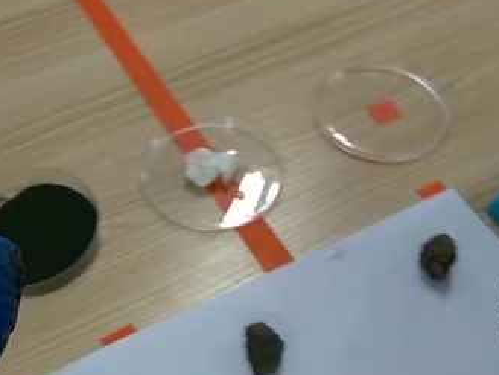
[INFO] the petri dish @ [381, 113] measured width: 94 mm
